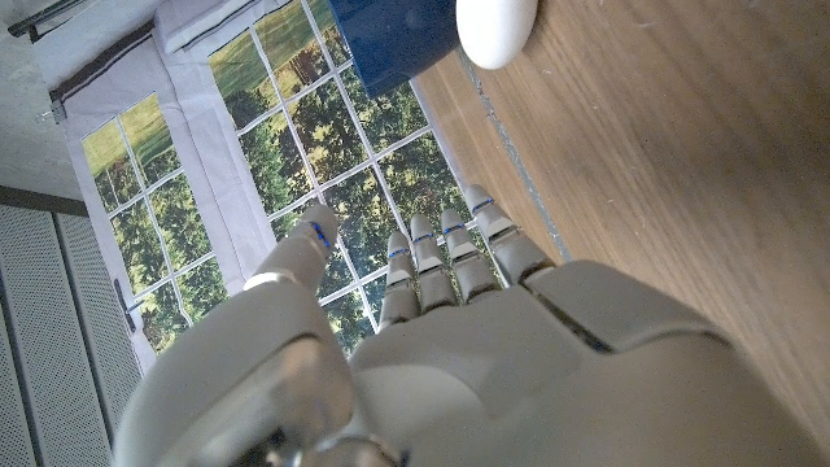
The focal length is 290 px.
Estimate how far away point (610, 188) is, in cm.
17.3
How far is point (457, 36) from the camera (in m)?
0.231
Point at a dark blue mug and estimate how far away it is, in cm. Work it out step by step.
Position in the image: (398, 31)
Opposite edges: (349, 48), (453, 48)
Span in the image = 453 − 349 = 104 px
Real span ≈ 8.4 cm
Distance = focal length × real span ÷ span in the image = 290 × 8.4 ÷ 104 = 23.4 cm
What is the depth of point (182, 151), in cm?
66.4
